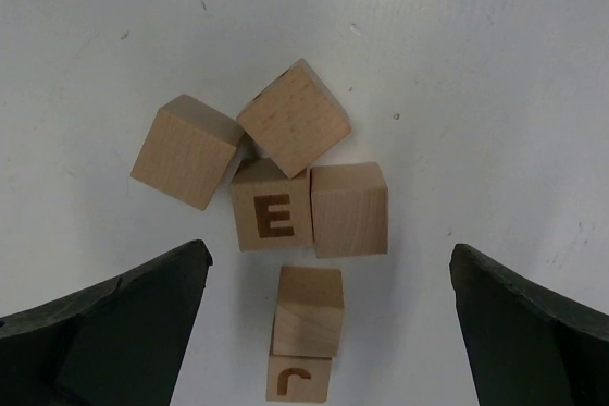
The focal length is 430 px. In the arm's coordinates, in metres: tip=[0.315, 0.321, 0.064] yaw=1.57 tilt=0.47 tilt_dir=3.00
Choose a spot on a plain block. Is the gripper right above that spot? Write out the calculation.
Plain block: at (349, 194)
Where the gripper would land: (325, 224)
Offset right in the picture ≈ 0.009 m
Offset up in the picture ≈ 0.012 m
Picture right, in the arm's axes = (cos(yaw), sin(yaw)) = (cos(1.57), sin(1.57)) = (0.001, 1.000)
Picture up, in the arm's axes = (-sin(yaw), cos(yaw)) = (-1.000, 0.001)
Move = offset right × picture right + offset up × picture up = 0.009 × (0.001, 1.000) + 0.012 × (-1.000, 0.001) = (-0.012, 0.009) m
Goal = tip + move = (0.315, 0.321) + (-0.012, 0.009) = (0.303, 0.330) m
Distance to move = √((-0.012)² + 0.009²) = 0.015 m
Lined up (within 0.02 m)? 0.015 < 0.02, so yes
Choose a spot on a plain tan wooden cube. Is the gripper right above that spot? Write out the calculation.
Plain tan wooden cube: at (193, 140)
Where the gripper would land: (325, 224)
Offset right in the picture ≈ -0.047 m
Offset up in the picture ≈ 0.035 m
Picture right, in the arm's axes = (cos(yaw), sin(yaw)) = (cos(1.57), sin(1.57)) = (0.001, 1.000)
Picture up, in the arm's axes = (-sin(yaw), cos(yaw)) = (-1.000, 0.001)
Move = offset right × picture right + offset up × picture up = -0.047 × (0.001, 1.000) + 0.035 × (-1.000, 0.001) = (-0.035, -0.047) m
Goal = tip + move = (0.315, 0.321) + (-0.035, -0.047) = (0.280, 0.274) m
Distance to move = √((-0.035)² + (-0.047)²) = 0.059 m
Lined up (within 0.02 m)? 0.059 ≥ 0.02, so no
